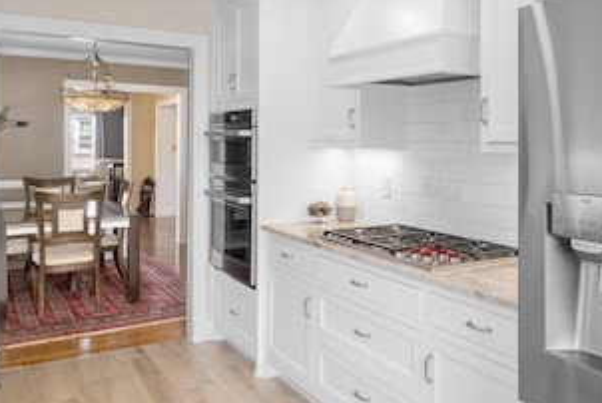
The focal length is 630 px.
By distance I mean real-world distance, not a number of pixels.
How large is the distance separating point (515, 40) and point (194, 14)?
8.88 ft

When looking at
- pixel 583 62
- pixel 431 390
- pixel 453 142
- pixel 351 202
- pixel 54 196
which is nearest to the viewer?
pixel 583 62

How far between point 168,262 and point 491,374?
5.82m

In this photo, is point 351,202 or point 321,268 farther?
point 351,202

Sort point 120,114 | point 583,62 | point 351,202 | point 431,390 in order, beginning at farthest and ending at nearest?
point 120,114 > point 351,202 > point 431,390 > point 583,62

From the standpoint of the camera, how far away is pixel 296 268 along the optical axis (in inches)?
137

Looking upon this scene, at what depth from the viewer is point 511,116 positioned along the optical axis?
2225 mm

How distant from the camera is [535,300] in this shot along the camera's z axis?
158cm

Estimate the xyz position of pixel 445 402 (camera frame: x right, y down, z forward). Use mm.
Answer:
(540, 731, 2347)

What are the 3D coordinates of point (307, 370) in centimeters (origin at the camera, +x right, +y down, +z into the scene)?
(5, 86, 336)

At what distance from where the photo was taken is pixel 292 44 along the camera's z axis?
3.76 m

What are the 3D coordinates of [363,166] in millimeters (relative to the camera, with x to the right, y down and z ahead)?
(404, -224, 3926)

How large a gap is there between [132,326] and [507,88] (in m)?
3.54

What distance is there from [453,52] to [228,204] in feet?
6.68

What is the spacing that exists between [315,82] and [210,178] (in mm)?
1132

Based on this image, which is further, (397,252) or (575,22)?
(397,252)

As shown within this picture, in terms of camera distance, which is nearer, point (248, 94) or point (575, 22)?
point (575, 22)

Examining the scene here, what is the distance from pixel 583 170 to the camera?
1.41 meters

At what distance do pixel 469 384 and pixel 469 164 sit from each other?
1.20 meters

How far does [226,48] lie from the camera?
417cm

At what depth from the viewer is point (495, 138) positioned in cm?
228

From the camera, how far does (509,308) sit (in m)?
1.96

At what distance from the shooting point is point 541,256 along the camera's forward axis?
1550 mm
